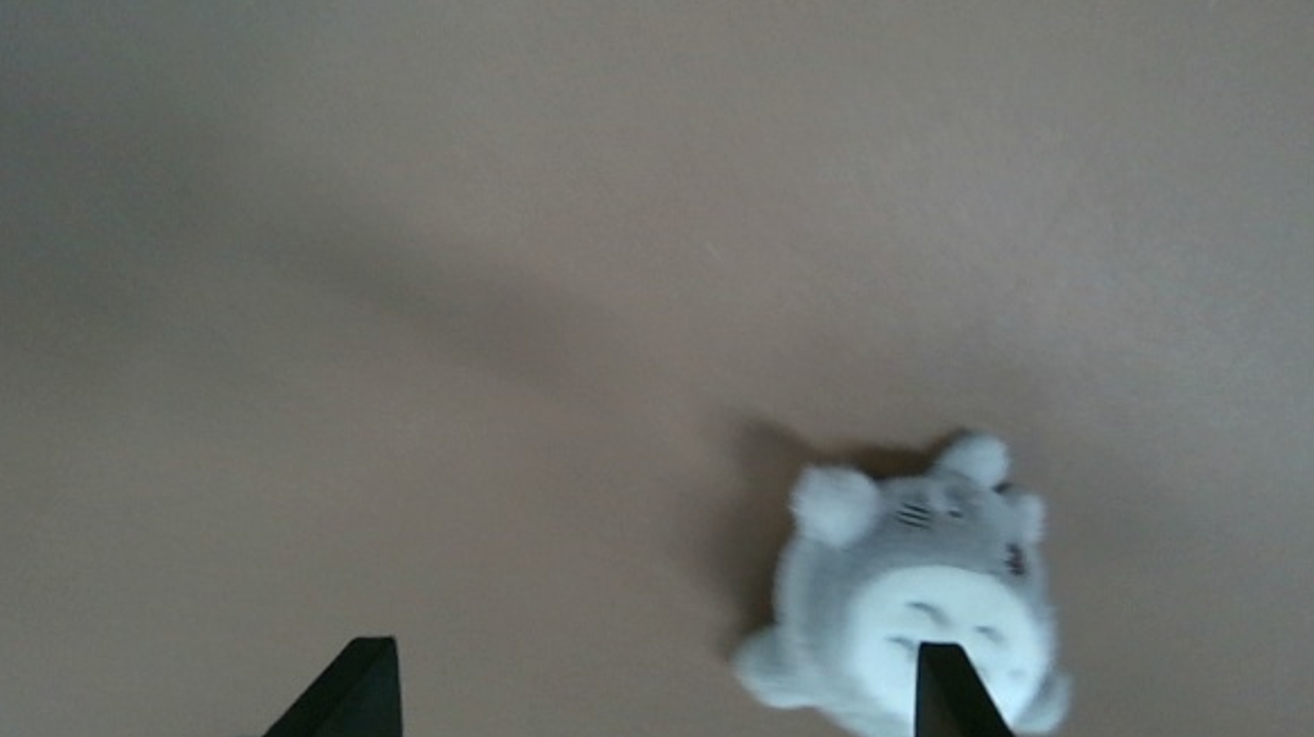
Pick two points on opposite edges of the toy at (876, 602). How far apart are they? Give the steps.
Actual size ≈ 8.8 cm
Edge pixels: (773, 616), (1046, 580)
Apparent size = sqrt((1046 - 773)^2 + (616 - 580)^2) = 275 px
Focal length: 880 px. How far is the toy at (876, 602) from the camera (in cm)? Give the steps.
Depth = focal length * actual size / apparent size = 880 * 8.8 / 275 = 28.2 cm
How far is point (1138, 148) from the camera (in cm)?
28.8
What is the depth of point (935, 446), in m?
0.310
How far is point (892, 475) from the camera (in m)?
0.312
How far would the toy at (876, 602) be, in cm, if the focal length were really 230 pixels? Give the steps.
Depth = focal length * actual size / apparent size = 230 * 8.8 / 275 = 7.4 cm
